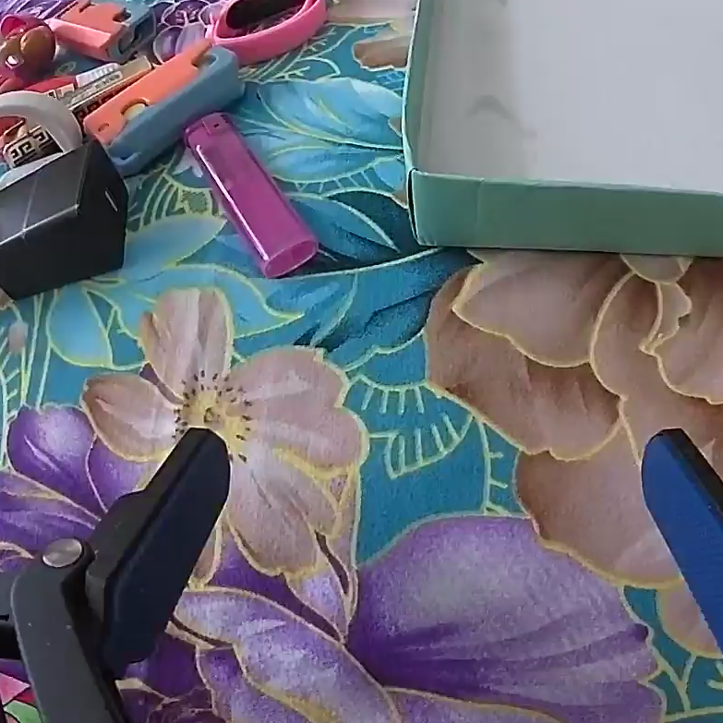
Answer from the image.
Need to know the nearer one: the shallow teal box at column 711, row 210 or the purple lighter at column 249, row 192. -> The shallow teal box
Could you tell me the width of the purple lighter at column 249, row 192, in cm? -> 1.9 centimetres
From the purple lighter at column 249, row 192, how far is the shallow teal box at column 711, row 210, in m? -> 0.145 metres
